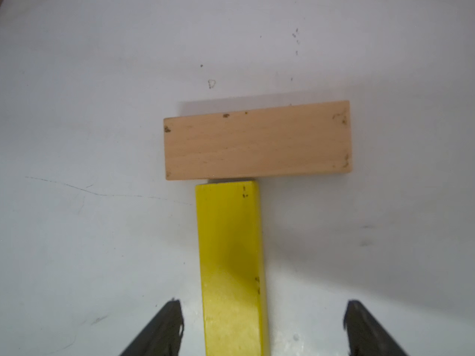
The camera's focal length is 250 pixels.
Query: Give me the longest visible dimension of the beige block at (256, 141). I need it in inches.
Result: 3.5
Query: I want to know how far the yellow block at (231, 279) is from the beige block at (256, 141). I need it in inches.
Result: 2.5
